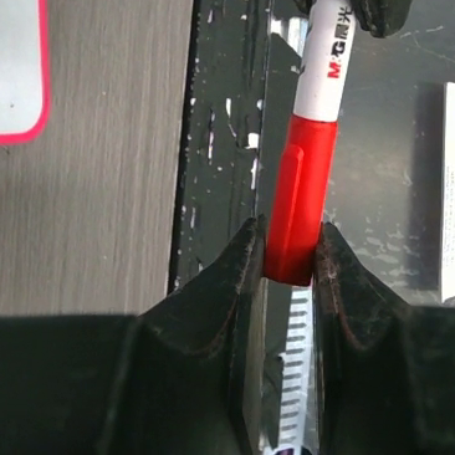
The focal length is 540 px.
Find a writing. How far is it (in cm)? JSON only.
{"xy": [341, 32], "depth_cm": 11.3}
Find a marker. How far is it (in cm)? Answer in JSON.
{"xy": [301, 190], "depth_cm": 12.0}
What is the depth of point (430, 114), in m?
0.532
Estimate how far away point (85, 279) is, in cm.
37.3
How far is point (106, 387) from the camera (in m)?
0.034
